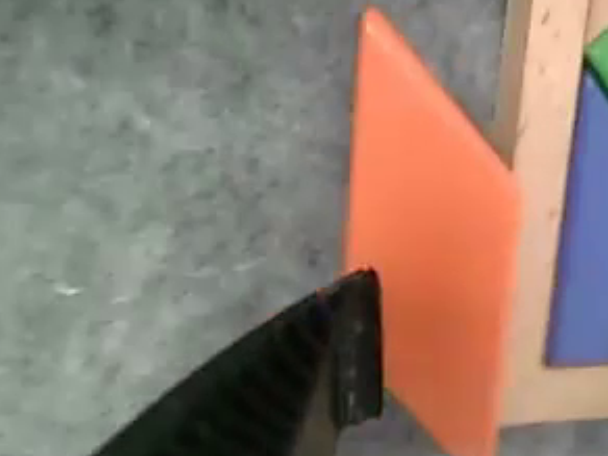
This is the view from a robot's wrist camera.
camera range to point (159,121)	13.6 cm
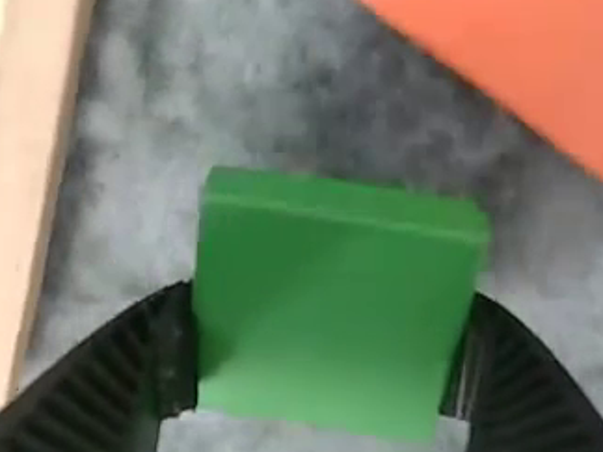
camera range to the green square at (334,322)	11.8 cm
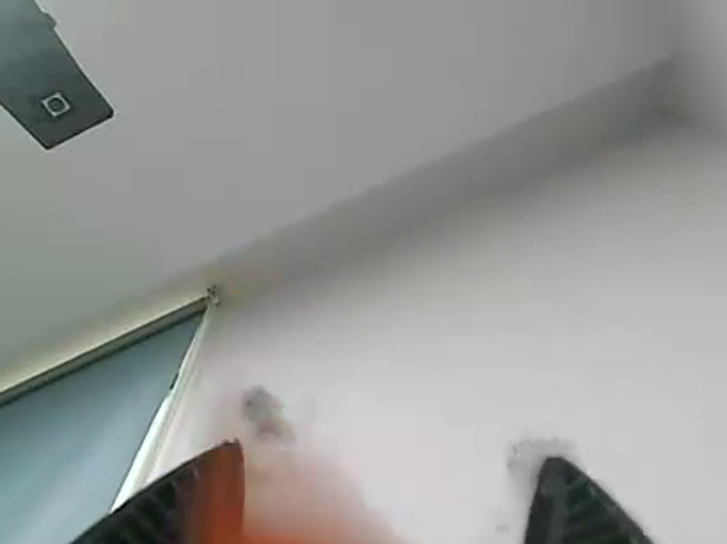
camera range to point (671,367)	89.1 cm
